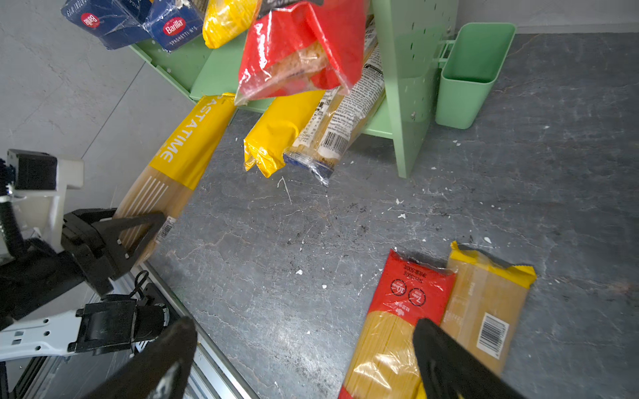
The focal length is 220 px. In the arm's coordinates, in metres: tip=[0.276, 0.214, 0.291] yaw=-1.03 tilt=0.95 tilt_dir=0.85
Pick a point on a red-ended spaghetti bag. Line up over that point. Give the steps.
Red-ended spaghetti bag: pixel (305, 39)
Going straight down, the gripper lands at: (380, 314)
Gap right in the picture ≈ 0.008 m, ignoring height (the point only appears left of the landing spot because of the viewpoint)
Gap up in the picture ≈ 0.133 m
Picture right, in the arm's axes = (cos(yaw), sin(yaw)) = (cos(-1.03), sin(-1.03)) = (0.515, -0.857)
Picture up, in the arm's axes = (-sin(yaw), cos(yaw)) = (0.857, 0.515)
Move = gap right × picture right + gap up × picture up = 0.008 × (0.515, -0.857) + 0.133 × (0.857, 0.515) = (0.118, 0.062) m
Goal = tip + move = (0.276, 0.214) + (0.118, 0.062) = (0.394, 0.276) m
Distance to move = √(0.118² + 0.062²) = 0.133 m
Lined up already (within 0.02 m)? 0.133 ≥ 0.02, so no
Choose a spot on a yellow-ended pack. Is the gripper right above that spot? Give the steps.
Yellow-ended pack: pixel (274, 133)
Going straight down, the gripper lands at: (380, 314)
Gap right in the picture ≈ -0.101 m
Gap up in the picture ≈ 0.212 m
Picture right, in the arm's axes = (cos(yaw), sin(yaw)) = (cos(-1.03), sin(-1.03)) = (0.515, -0.857)
Picture up, in the arm's axes = (-sin(yaw), cos(yaw)) = (0.857, 0.515)
Move = gap right × picture right + gap up × picture up = -0.101 × (0.515, -0.857) + 0.212 × (0.857, 0.515) = (0.130, 0.196) m
Goal = tip + move = (0.276, 0.214) + (0.130, 0.196) = (0.406, 0.410) m
Distance to move = √(0.130² + 0.196²) = 0.235 m
Lined up (within 0.02 m)? 0.235 ≥ 0.02, so no
